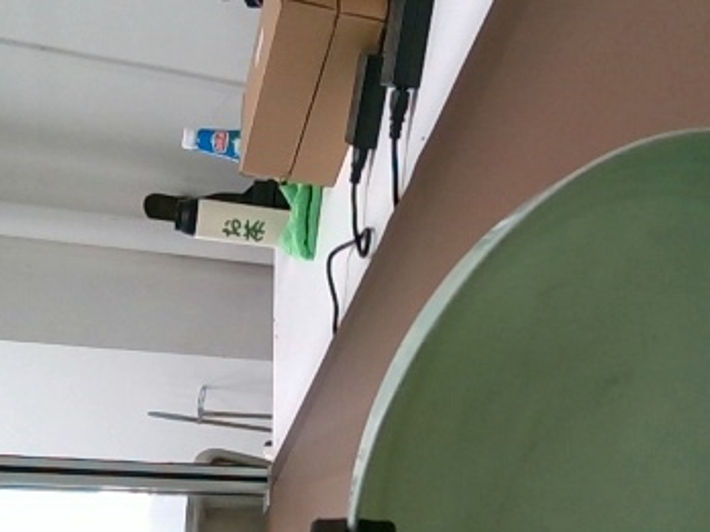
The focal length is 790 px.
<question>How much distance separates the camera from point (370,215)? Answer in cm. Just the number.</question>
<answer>90</answer>
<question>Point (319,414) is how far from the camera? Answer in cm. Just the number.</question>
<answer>102</answer>
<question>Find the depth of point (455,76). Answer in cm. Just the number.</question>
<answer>68</answer>
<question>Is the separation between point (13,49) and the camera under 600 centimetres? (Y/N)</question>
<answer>Y.</answer>
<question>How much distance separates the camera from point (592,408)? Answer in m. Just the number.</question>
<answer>0.18</answer>
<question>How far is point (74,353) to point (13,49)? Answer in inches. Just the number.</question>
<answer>40</answer>
